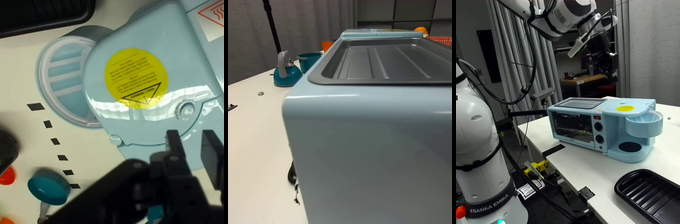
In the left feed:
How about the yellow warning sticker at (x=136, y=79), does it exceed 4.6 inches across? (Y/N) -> N.
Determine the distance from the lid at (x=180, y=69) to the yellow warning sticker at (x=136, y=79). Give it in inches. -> 1.7
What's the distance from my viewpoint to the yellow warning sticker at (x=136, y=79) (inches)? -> 10.0
